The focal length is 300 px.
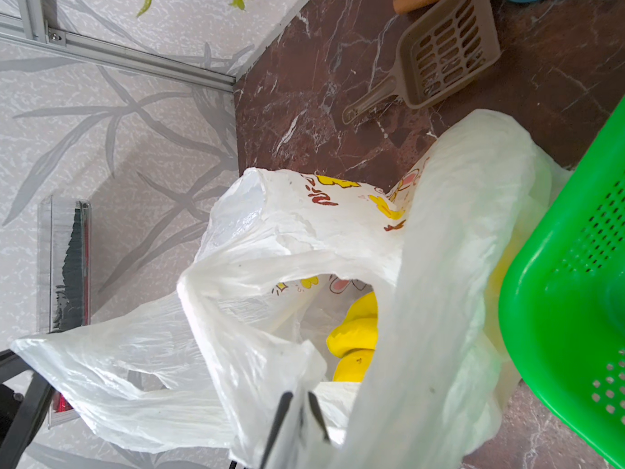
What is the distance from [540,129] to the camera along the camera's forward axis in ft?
0.913

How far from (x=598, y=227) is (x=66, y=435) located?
839 mm

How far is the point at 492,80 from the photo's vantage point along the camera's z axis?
1.004 ft

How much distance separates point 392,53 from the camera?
0.391 m

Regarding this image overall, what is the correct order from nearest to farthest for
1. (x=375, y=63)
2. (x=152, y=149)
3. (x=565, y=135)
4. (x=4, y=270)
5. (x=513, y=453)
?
(x=565, y=135) → (x=513, y=453) → (x=375, y=63) → (x=4, y=270) → (x=152, y=149)

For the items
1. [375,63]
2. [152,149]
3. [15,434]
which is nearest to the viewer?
[15,434]

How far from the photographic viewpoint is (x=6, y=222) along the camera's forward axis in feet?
1.708

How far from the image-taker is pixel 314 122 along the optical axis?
0.514m

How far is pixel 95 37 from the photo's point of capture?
1.918ft

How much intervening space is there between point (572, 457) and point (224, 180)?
753 mm

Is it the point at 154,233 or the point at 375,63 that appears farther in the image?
the point at 154,233

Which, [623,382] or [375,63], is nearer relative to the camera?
[623,382]

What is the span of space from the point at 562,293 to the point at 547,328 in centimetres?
2.9

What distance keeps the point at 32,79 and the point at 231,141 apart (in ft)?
1.348

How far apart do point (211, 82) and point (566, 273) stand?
2.564 feet

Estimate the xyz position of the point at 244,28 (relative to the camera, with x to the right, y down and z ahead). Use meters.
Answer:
(-0.142, -0.398, 0.619)

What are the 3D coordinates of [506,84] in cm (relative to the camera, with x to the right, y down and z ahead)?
(18.3, -13.2, 29.7)

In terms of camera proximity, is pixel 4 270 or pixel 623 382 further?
pixel 4 270

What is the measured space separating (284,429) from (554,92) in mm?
328

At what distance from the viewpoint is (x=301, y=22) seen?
529mm

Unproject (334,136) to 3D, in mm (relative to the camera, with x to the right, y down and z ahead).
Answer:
(33, -144, 479)

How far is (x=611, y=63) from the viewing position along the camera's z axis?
24.3 cm

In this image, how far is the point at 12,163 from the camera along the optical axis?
529 millimetres
